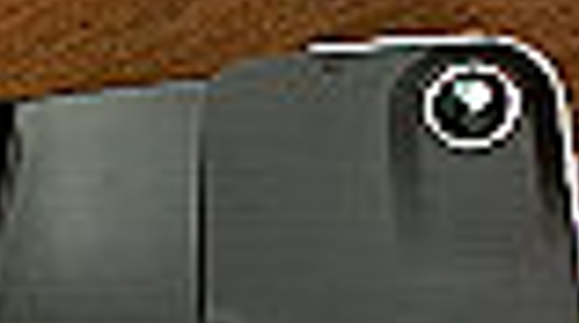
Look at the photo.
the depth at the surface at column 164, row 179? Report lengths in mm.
That's 485 millimetres.
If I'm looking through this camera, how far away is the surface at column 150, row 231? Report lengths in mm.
Roughly 476 millimetres from the viewpoint.
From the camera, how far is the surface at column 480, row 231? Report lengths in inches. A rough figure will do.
About 17 inches from the camera.
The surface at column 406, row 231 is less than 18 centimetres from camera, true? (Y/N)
N.
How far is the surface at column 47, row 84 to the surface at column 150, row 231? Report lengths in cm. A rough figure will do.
Close to 37 centimetres.
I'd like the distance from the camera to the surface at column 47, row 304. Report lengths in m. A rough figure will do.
That's 0.47 metres.
